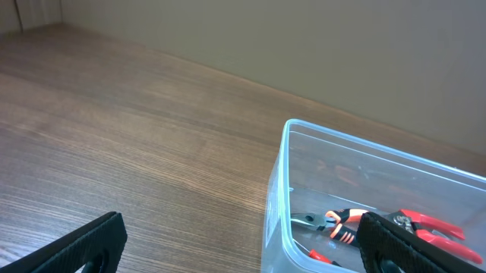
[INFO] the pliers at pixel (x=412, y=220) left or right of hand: right
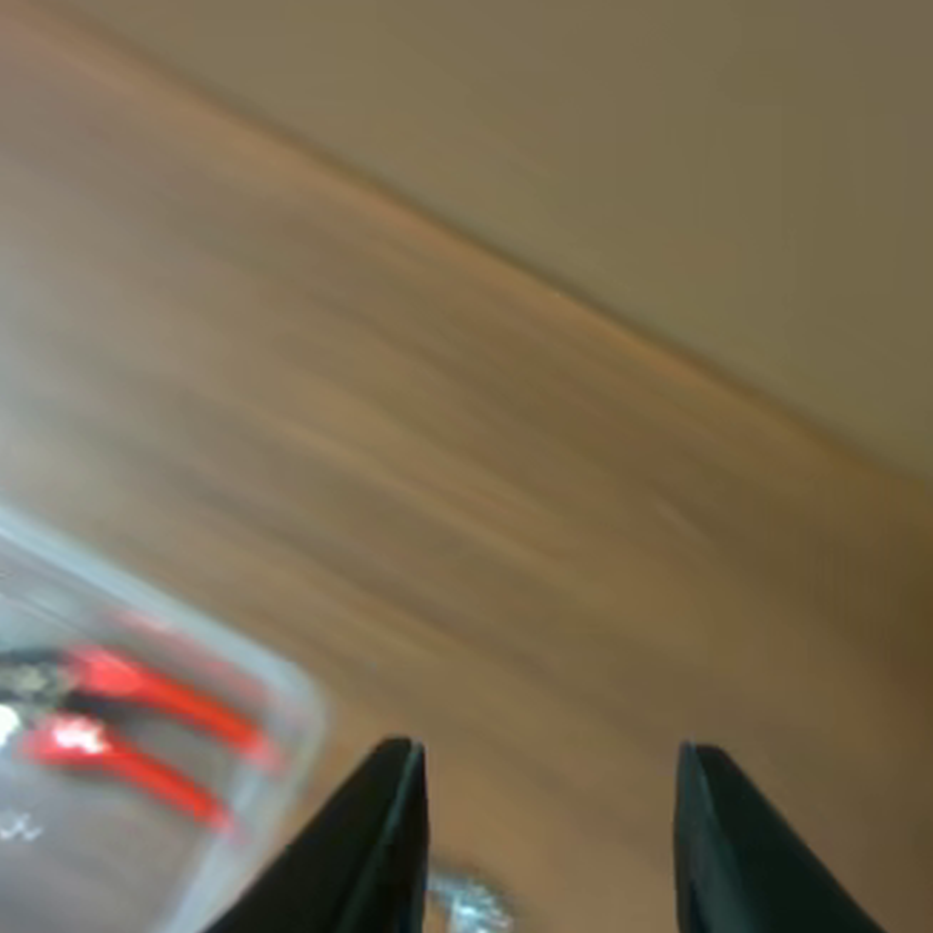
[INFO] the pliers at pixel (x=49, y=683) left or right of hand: left
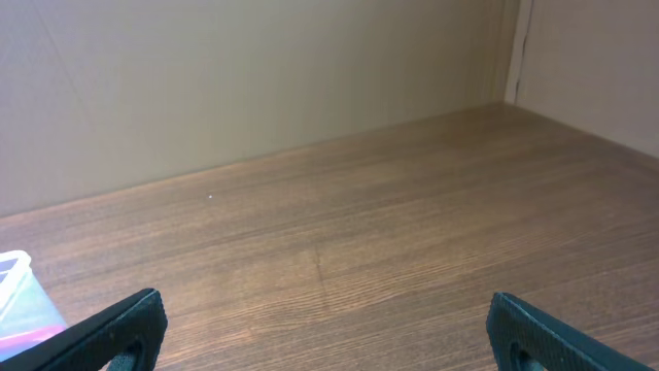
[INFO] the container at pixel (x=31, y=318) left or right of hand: left
